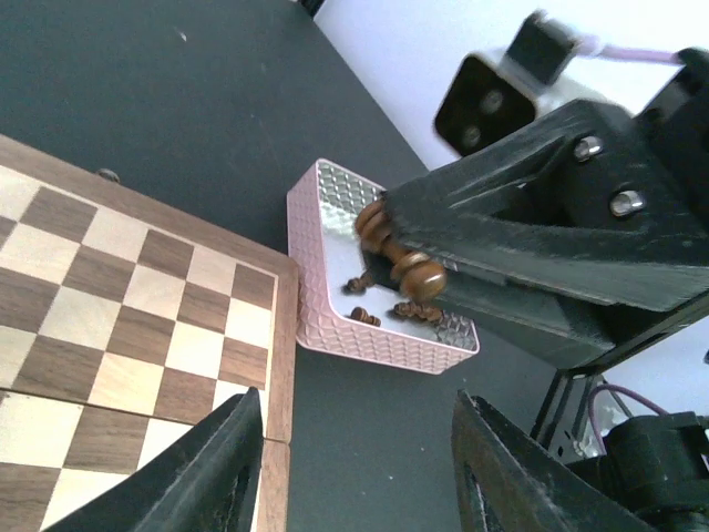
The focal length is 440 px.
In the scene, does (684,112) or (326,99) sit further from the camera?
(326,99)

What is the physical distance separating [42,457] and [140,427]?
0.040 m

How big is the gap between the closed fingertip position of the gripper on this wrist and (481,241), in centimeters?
5.0

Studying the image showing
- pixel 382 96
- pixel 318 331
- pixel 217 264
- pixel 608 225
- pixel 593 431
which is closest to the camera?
pixel 608 225

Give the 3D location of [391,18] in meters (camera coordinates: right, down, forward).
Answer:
(0.057, -0.408, 0.702)

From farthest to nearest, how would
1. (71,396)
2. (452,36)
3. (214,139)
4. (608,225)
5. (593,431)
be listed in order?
1. (452,36)
2. (593,431)
3. (214,139)
4. (71,396)
5. (608,225)

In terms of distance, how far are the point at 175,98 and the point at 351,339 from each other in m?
0.276

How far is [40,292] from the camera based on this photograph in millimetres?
218

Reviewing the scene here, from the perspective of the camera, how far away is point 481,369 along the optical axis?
47.5cm

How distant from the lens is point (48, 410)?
193 millimetres

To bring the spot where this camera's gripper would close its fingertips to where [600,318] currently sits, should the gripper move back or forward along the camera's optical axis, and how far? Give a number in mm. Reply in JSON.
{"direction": "forward", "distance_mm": 41}

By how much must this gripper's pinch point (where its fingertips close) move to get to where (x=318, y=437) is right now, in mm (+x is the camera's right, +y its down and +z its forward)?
(-27, 84, 207)

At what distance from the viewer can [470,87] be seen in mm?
185

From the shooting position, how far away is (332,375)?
34.0 cm

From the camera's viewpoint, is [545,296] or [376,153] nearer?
[545,296]

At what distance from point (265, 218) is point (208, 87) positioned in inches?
6.55

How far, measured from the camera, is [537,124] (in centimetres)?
12.8

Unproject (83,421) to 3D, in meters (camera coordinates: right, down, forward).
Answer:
(-0.127, 0.071, 0.199)

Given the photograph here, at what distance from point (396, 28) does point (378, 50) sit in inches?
1.77

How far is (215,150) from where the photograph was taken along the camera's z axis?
15.53 inches

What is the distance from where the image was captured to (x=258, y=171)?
41.8 cm

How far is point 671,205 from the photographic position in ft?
0.360

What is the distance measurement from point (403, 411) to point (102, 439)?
9.23 inches

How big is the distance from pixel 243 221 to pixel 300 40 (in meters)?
0.413

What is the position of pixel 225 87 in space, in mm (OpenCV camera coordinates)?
(-139, -193, 459)

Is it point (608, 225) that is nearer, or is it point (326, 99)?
point (608, 225)

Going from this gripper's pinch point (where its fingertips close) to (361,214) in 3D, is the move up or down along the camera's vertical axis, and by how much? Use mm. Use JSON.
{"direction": "up", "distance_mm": 47}
